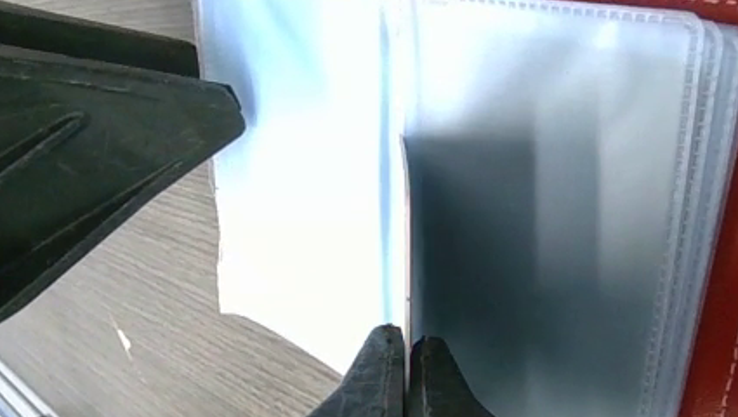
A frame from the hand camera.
1. I'd like the distance from the camera to the surface at <589, 390>. (in mm) Return JSON.
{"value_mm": 128}
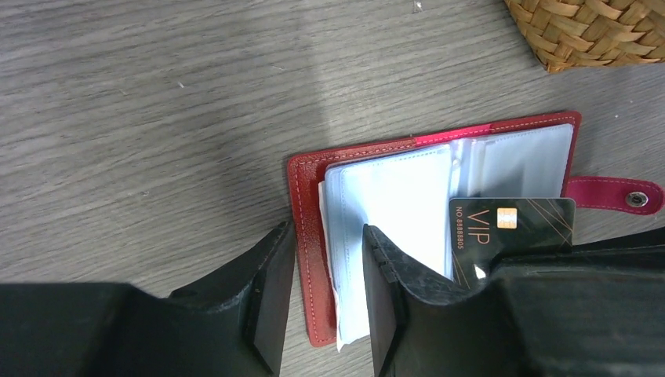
2. I'd like the distance from the camera to the surface at <231, 293>. (in mm) Return JSON.
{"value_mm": 75}
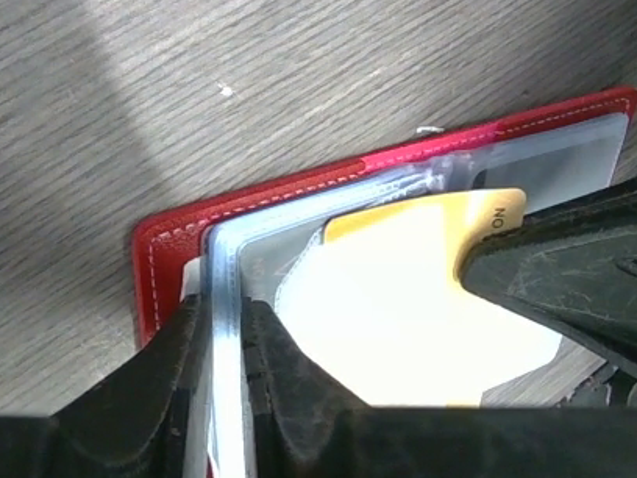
3. I'd like the distance from the camera to the surface at <224, 235>. (in mm) Return JSON.
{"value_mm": 139}
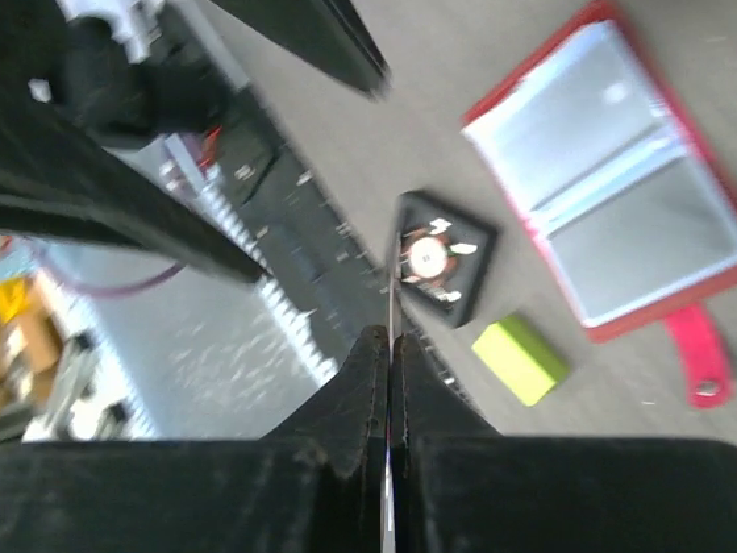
4. I'd like the distance from the camera to the surface at <340, 12>. (in mm) Return JSON.
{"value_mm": 147}
